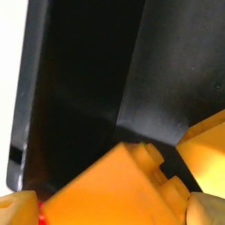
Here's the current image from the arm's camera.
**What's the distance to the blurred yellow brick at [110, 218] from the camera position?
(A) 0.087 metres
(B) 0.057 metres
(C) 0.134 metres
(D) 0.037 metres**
(A)

